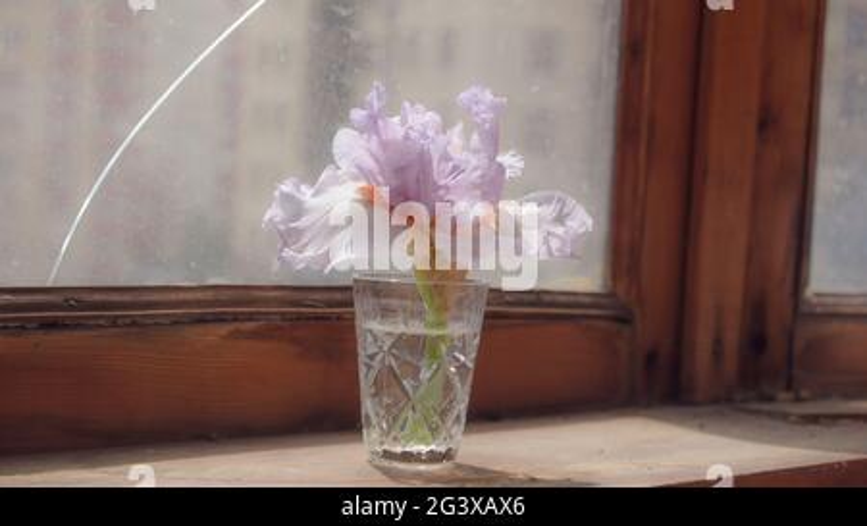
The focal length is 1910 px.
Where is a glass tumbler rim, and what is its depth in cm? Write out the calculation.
Position in the image: (413, 280)
Edges: (353, 276), (486, 284)
Size in pixels = √((486 − 353)² + (284 − 276)²) = 133 px
Actual size ≈ 6.9 cm
Depth = focal length × actual size ÷ size in pixels = 1910 × 6.9 ÷ 133 = 99.1 cm
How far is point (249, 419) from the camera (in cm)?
107.2
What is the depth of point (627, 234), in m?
1.226
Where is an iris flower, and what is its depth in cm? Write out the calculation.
Position in the image: (422, 184)
Edges: (276, 195), (588, 218)
Size in pixels = √((588 − 276)² + (218 − 195)²) = 313 px
Actual size ≈ 15.9 cm
Depth = focal length × actual size ÷ size in pixels = 1910 × 15.9 ÷ 313 = 97.0 cm
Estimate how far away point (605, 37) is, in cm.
123.0
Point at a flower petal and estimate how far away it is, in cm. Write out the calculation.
Position in the image: (557, 224)
Edges: (551, 191), (565, 257)
Size in pixels = √((565 − 551)² + (257 − 191)²) = 67 px
Actual size ≈ 3.5 cm
Depth = focal length × actual size ÷ size in pixels = 1910 × 3.5 ÷ 67 = 99.8 cm
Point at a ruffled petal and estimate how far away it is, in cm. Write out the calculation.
Position in the image: (311, 216)
Edges: (284, 263), (340, 170)
Size in pixels = √((340 − 284)² + (263 − 170)²) = 109 px
Actual size ≈ 5.5 cm
Depth = focal length × actual size ÷ size in pixels = 1910 × 5.5 ÷ 109 = 96.4 cm
